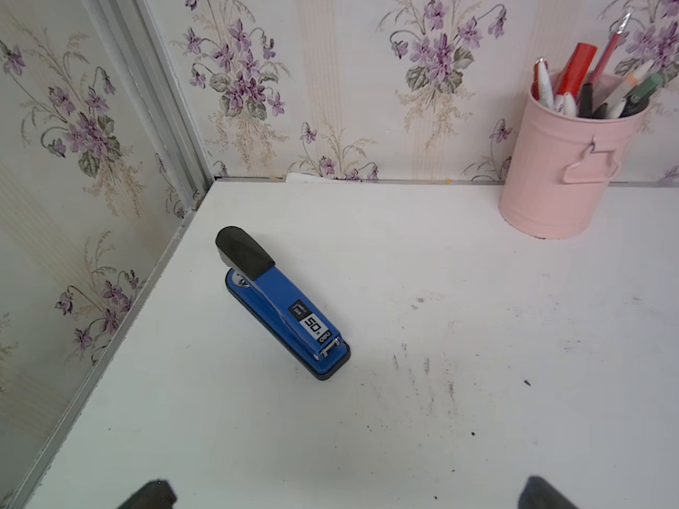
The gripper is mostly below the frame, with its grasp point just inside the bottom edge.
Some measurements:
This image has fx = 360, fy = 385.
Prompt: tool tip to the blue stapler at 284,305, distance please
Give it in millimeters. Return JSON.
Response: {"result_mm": 199}

